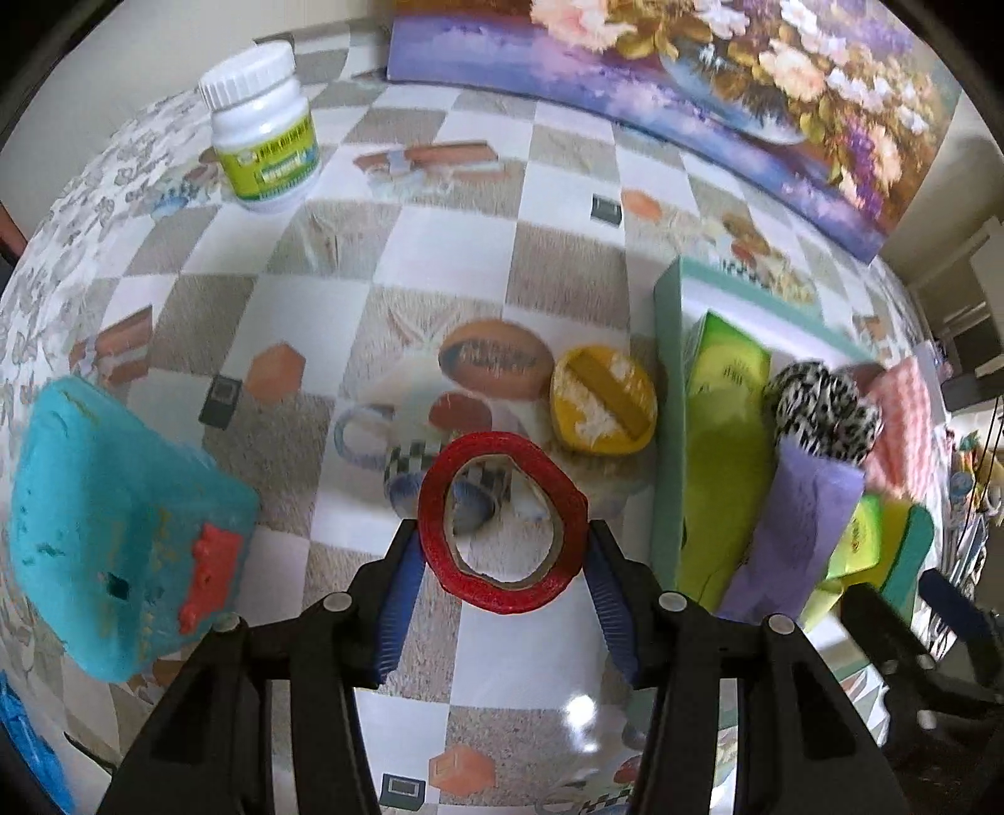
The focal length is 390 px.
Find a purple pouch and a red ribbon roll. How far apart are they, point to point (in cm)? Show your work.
Purple pouch: pixel (814, 496), depth ≈ 11.8 cm
Red ribbon roll: pixel (524, 595), depth ≈ 10.9 cm
Difference in the image plane ≈ 12.4 cm
Depth difference = 11.8 - 10.9 = 0.9 cm
Total distance = sqrt(difference in the image plane^2 + depth difference^2) = sqrt(12.4^2 + 0.9^2) = 12.4 cm
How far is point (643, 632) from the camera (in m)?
0.068
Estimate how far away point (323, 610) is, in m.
0.070
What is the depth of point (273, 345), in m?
0.157
